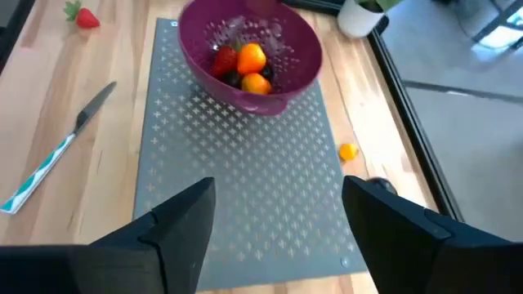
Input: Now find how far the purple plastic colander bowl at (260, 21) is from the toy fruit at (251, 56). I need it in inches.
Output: Approx. 2.6 inches.
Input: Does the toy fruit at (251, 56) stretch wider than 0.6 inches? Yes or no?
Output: Yes.
